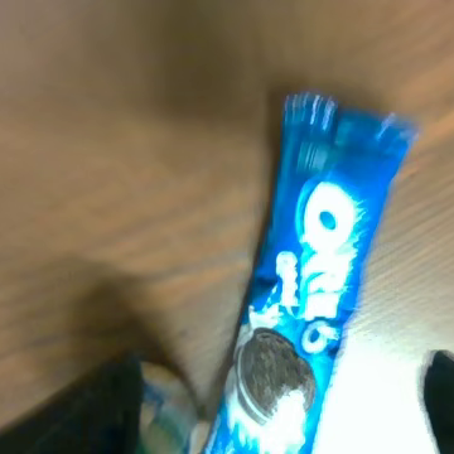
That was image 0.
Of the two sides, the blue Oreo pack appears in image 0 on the right.
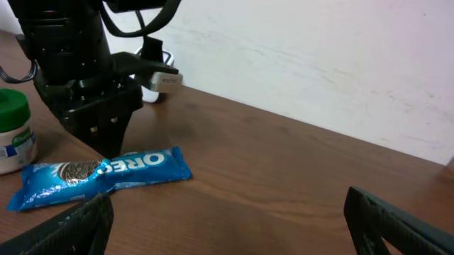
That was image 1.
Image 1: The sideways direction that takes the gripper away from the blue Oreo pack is right.
